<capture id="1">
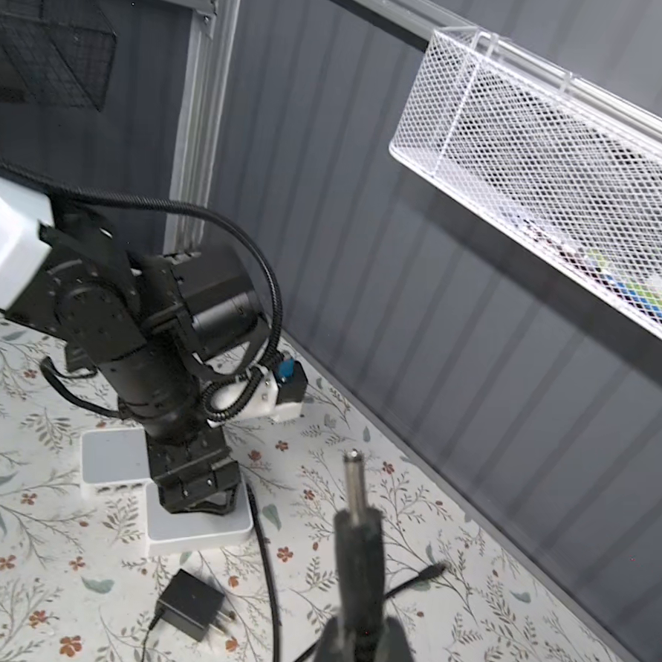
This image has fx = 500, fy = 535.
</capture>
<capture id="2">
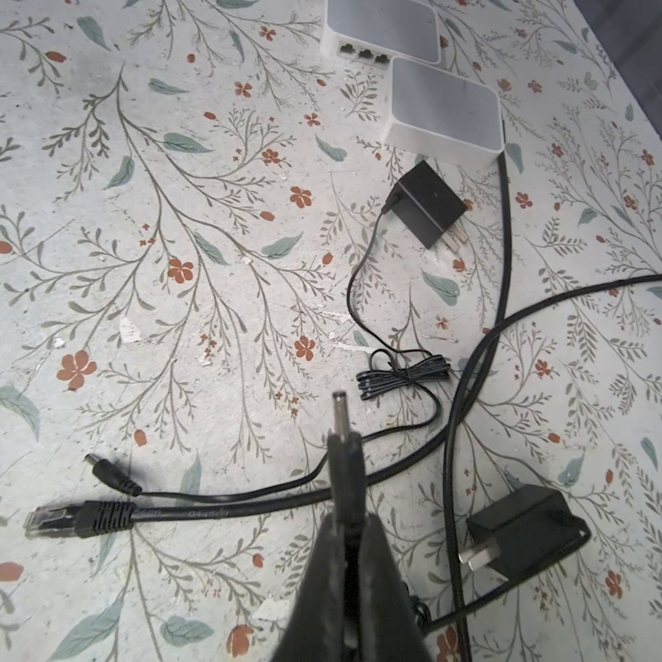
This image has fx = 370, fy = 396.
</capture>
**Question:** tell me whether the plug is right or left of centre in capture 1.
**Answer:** left

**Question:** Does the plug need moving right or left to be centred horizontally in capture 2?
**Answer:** left

